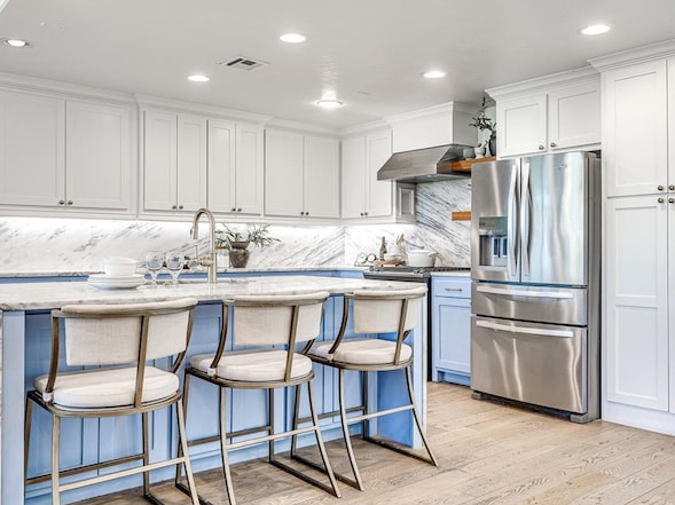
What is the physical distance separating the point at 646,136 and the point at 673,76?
0.37 m

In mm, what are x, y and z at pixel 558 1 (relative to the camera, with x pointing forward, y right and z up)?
(3115, 1120, 1270)

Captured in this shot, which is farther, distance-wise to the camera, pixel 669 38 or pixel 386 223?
pixel 386 223

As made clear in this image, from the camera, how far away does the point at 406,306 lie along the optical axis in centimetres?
297

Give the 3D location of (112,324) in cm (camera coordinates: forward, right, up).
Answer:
(213, -77, -25)

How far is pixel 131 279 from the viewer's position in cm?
285

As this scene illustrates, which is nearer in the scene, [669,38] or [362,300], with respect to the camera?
[362,300]

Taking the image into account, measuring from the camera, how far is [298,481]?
114 inches

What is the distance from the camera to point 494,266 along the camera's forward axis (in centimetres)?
435

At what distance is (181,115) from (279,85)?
1129mm

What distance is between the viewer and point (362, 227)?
22.3ft

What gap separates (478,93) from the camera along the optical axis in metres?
4.97

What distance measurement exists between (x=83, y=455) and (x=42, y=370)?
0.41m

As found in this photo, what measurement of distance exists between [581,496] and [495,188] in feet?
7.29

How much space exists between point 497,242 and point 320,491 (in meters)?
2.30

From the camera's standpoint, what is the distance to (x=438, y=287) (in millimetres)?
5055

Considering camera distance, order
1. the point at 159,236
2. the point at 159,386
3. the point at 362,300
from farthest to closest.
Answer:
the point at 159,236 → the point at 362,300 → the point at 159,386

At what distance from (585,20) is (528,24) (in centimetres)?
29

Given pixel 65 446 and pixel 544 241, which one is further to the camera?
pixel 544 241

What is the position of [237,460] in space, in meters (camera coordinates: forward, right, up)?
(3.13, -0.50, -1.05)

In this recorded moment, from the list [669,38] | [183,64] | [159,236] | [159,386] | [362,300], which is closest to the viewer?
[159,386]

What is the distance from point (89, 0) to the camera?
10.3 ft

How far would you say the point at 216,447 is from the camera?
3.01 m
